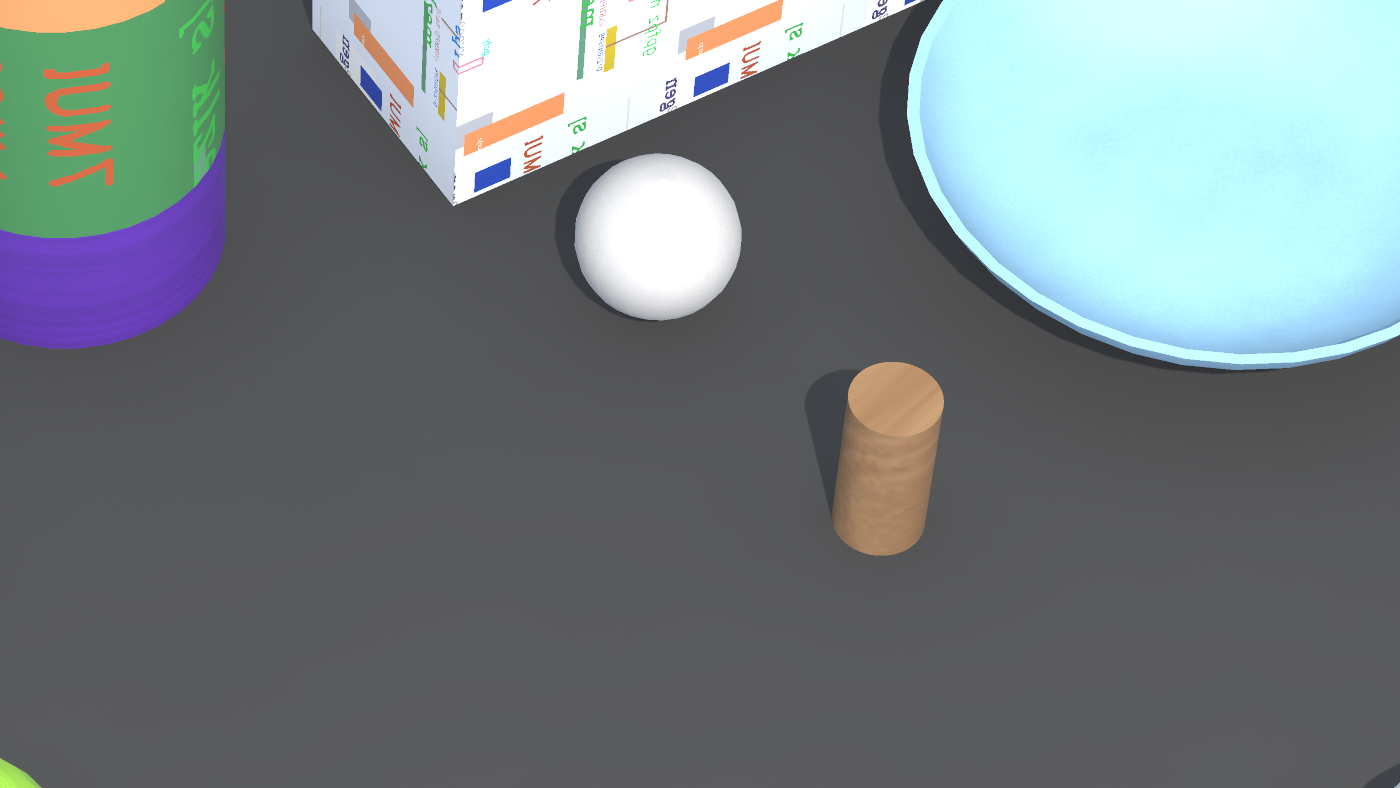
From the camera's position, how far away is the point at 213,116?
4.001 feet

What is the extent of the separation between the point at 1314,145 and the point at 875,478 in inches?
6.90

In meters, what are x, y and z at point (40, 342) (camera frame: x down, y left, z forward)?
(-0.012, 0.156, 1.242)

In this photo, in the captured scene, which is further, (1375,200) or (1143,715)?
(1375,200)

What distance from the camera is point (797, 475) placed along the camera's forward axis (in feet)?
4.048

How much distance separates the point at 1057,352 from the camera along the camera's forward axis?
126.3 centimetres

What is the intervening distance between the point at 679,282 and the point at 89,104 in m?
0.149

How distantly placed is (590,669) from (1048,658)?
0.105 m

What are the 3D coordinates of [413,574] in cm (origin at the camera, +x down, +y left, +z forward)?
(4.2, 6.6, 120.8)

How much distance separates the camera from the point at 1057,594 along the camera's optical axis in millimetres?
1216

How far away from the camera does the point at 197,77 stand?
3.933 feet

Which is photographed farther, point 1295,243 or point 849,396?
point 1295,243

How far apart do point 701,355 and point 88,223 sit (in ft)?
0.496

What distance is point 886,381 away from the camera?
47.09 inches

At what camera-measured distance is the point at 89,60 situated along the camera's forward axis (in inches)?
46.00

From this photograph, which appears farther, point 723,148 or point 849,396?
point 723,148

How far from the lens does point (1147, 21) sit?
4.330 feet
